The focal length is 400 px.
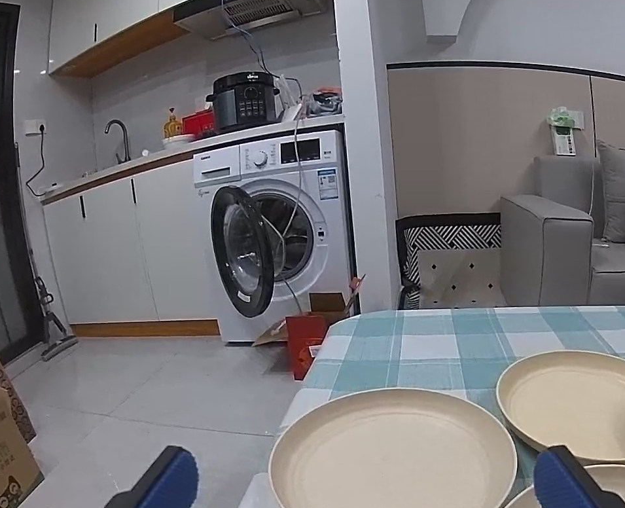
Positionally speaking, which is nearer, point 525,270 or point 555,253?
point 555,253

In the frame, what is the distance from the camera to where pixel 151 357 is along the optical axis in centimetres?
174.4

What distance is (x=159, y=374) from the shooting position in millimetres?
1558

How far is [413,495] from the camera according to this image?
25.6cm

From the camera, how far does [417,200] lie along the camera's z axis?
6.409ft

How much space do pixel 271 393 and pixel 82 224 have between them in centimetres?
147.4

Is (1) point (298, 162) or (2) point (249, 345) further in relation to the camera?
(2) point (249, 345)

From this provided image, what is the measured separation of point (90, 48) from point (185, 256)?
144.6 cm

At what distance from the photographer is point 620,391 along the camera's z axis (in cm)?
31.4

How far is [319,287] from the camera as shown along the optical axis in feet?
5.11

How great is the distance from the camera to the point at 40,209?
202.2 centimetres

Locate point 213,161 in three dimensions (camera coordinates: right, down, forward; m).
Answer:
(-0.398, -0.380, 1.558)

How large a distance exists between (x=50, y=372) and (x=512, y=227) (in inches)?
91.91

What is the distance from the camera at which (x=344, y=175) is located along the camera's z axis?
4.917ft

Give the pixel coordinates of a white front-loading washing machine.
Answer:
(282, 224)

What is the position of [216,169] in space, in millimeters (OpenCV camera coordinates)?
(-383, -343, 1556)

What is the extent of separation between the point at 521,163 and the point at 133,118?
227.6 cm

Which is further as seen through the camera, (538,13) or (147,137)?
(147,137)
